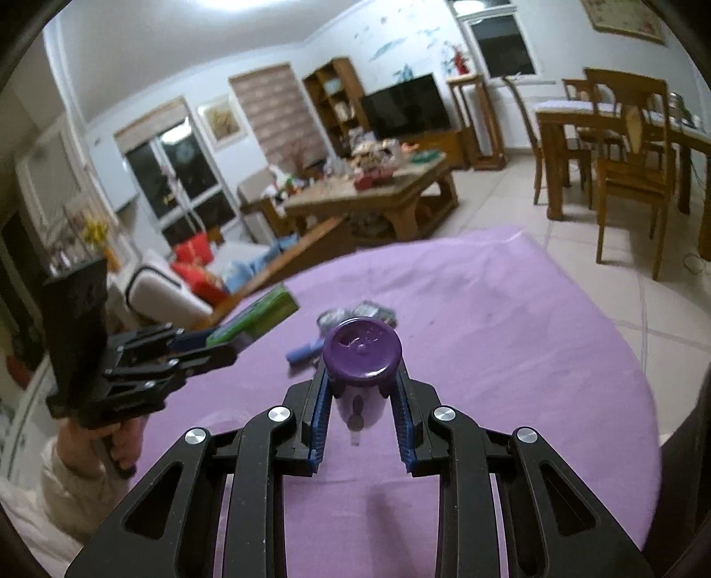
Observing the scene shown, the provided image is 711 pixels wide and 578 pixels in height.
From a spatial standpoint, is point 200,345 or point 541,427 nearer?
point 541,427

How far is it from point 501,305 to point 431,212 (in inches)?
74.14

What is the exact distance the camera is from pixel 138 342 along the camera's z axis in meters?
0.20

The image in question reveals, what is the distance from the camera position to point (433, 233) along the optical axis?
1.94 meters

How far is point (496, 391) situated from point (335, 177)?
2593mm

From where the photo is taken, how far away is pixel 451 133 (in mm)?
2581

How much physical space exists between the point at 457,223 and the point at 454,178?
1117mm

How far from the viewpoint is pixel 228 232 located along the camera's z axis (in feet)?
10.27

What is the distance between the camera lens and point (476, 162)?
8.840 feet

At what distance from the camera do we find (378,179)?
5.631 feet

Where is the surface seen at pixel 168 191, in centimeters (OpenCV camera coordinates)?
(-226.6, -127.7, 253.3)

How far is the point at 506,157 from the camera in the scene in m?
2.68

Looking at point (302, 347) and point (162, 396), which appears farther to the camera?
point (302, 347)

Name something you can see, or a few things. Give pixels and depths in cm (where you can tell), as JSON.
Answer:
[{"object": "purple cap", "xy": [361, 356], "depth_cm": 9.2}, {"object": "green tin", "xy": [257, 315]}, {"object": "small blue tube", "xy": [301, 354], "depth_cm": 31.3}]

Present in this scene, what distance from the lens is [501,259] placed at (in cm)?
30.6

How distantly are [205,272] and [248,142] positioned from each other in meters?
2.84

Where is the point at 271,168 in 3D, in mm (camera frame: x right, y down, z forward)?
(-1132, -1711, 3212)

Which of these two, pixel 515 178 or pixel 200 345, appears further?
pixel 515 178
